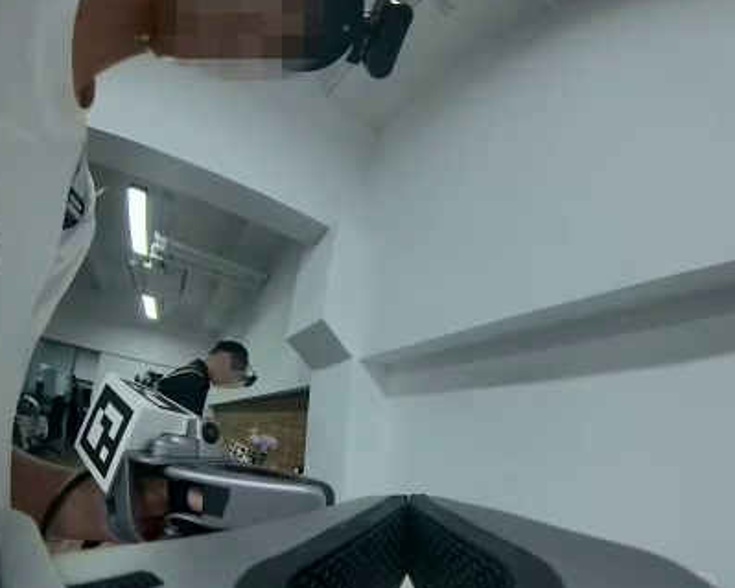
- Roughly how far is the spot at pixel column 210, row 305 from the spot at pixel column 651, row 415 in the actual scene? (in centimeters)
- about 500.3 cm
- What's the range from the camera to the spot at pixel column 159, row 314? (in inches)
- about 177.3 in
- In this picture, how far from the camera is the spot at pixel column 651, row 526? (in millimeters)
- about 297 mm
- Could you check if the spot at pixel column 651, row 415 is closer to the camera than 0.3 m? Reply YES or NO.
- NO
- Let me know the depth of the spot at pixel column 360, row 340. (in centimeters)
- about 128.8 cm
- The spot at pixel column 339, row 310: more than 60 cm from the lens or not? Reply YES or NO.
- YES
